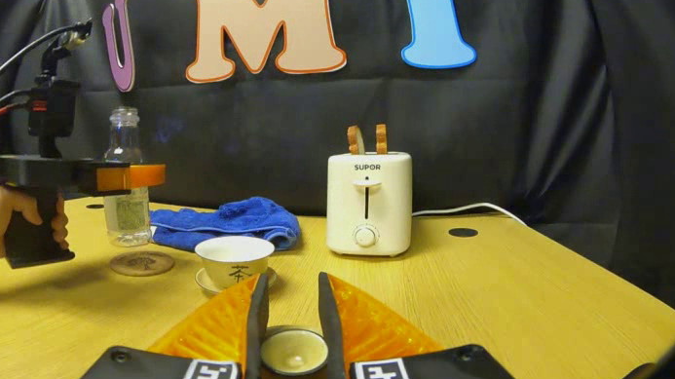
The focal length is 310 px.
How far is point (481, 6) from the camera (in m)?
0.542
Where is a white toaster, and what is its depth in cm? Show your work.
Pixel: (367, 177)
Opposite edges: (326, 204), (411, 204)
Size in pixels = 411 − 326 = 85 px
Real size ≈ 12.4 cm
Depth = focal length × real size ÷ size in pixels = 310 × 12.4 ÷ 85 = 45.2 cm
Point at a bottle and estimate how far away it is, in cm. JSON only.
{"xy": [129, 234], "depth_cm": 34.8}
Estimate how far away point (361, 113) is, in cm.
64.3
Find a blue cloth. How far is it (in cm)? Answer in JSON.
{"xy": [254, 216], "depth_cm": 52.9}
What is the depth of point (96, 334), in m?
0.188
